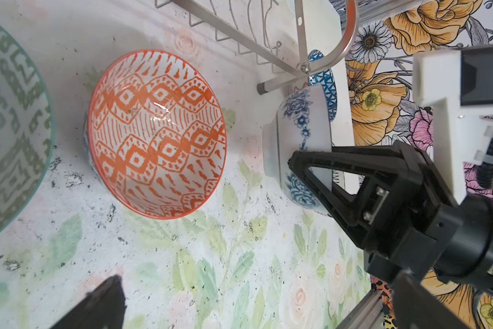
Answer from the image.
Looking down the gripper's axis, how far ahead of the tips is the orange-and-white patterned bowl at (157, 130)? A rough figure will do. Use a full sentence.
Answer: The forward offset of the orange-and-white patterned bowl from the gripper's fingertips along the approach axis is 6 inches.
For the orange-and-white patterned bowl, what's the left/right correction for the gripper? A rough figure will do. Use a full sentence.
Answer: The side-to-side move that centers the gripper on the orange-and-white patterned bowl is 4 inches left.
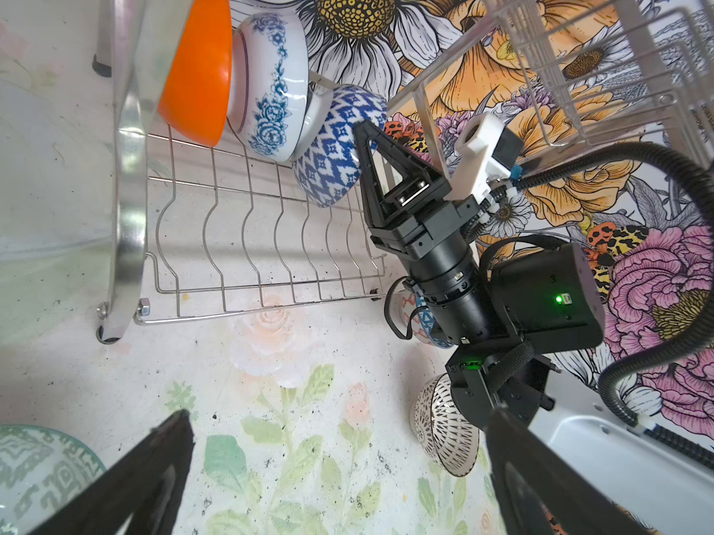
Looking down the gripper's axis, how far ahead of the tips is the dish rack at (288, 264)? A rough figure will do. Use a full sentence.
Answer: The forward offset of the dish rack from the gripper's fingertips along the approach axis is 10 inches.
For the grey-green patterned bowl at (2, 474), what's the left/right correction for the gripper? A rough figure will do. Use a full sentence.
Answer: The side-to-side move that centers the gripper on the grey-green patterned bowl at (2, 474) is 7 inches left.
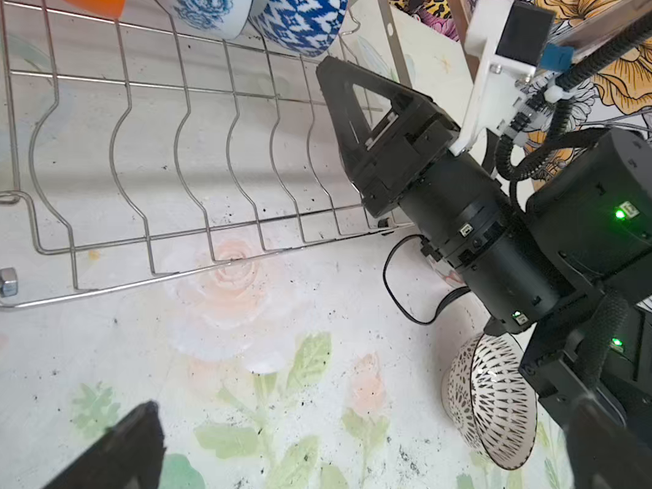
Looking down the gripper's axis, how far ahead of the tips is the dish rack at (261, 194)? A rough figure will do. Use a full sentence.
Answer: The forward offset of the dish rack from the gripper's fingertips along the approach axis is 9 inches.
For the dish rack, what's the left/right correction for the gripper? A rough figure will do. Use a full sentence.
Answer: The side-to-side move that centers the gripper on the dish rack is 3 inches left.
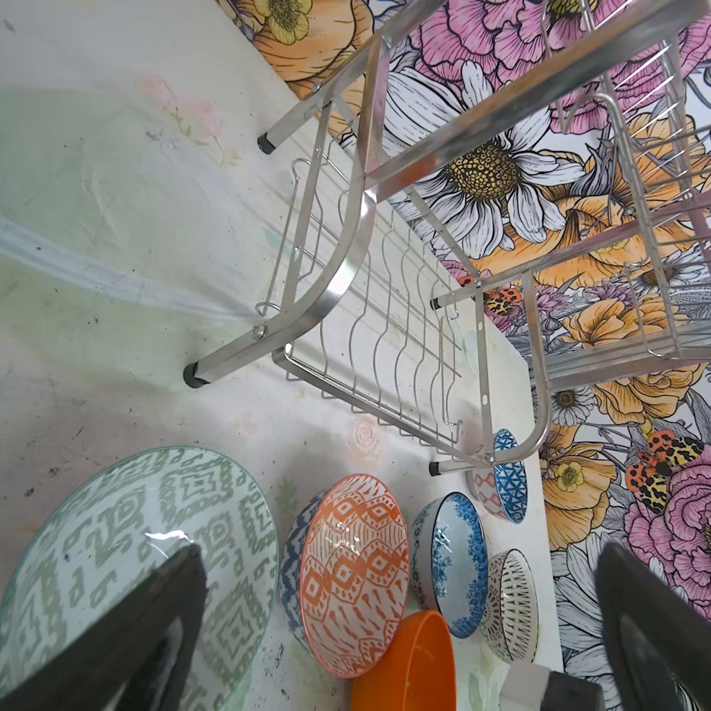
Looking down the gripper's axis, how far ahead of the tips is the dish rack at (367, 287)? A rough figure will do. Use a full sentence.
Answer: The forward offset of the dish rack from the gripper's fingertips along the approach axis is 15 inches.
